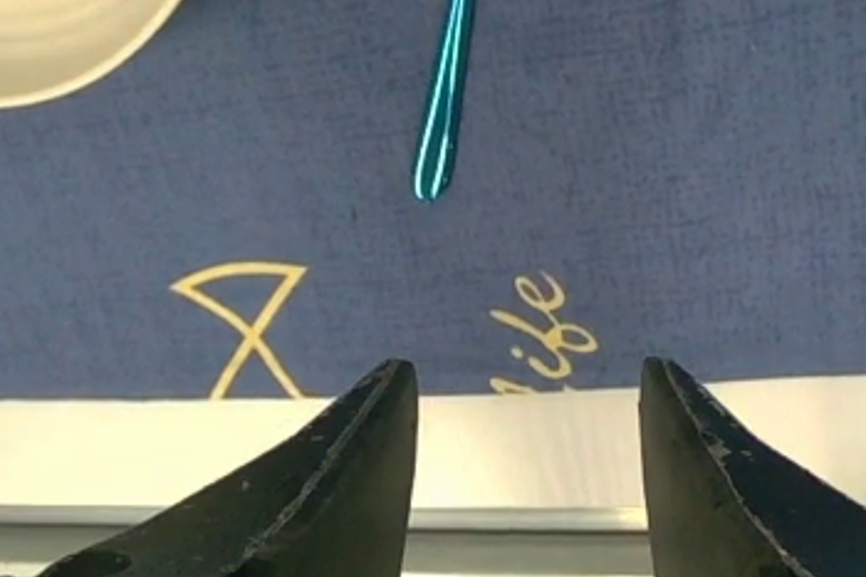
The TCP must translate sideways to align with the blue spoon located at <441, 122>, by 0.027 m left.
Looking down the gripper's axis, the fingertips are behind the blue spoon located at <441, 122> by 0.123 m.
